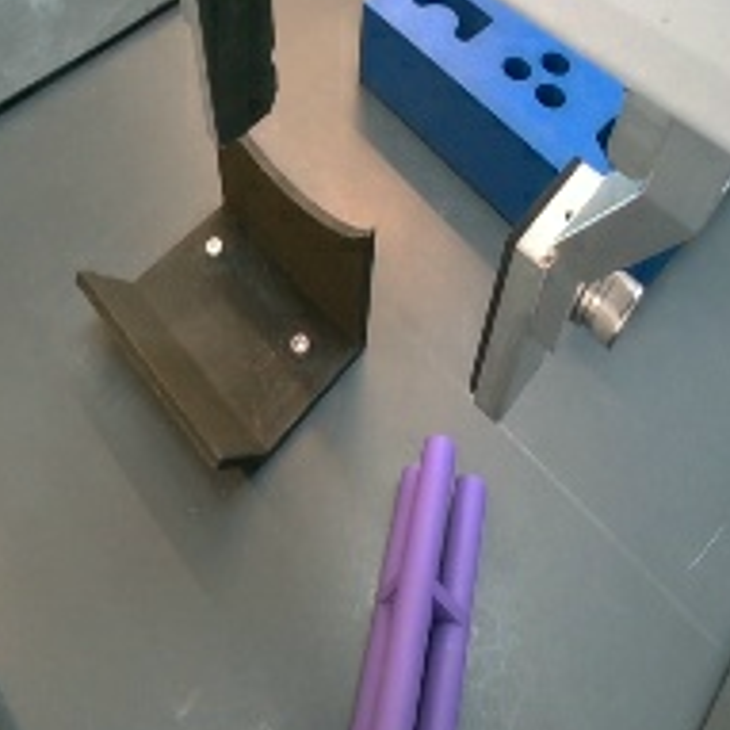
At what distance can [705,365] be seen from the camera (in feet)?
1.17

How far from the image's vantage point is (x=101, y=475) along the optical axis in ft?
0.99

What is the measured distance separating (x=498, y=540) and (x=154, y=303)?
0.699 ft

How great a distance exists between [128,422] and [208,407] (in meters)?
0.05

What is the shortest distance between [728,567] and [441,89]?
0.26 metres

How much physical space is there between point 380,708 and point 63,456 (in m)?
0.19

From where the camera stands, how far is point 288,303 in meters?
0.34

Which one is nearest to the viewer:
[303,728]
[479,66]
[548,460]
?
[303,728]

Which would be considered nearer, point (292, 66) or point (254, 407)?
point (254, 407)

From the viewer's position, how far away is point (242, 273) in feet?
1.16

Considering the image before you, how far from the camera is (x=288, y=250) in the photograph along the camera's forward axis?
34.0 cm

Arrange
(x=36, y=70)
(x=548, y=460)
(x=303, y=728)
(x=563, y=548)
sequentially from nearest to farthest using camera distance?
(x=303, y=728)
(x=563, y=548)
(x=548, y=460)
(x=36, y=70)

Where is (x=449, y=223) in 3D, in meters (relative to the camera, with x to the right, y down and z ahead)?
(0.054, -0.069, 0.391)

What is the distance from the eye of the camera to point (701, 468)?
1.075ft

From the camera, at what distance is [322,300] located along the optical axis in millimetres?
339

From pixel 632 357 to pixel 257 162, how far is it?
231 mm

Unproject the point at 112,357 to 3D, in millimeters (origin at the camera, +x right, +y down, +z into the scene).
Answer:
(-144, -3, 332)

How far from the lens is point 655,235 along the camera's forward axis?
0.09 meters

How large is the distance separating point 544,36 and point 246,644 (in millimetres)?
338

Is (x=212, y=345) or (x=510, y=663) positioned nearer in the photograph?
(x=510, y=663)

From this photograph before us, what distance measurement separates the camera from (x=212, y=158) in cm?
40.3

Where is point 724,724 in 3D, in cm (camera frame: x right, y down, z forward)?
(15.1, 11.4, 26.2)
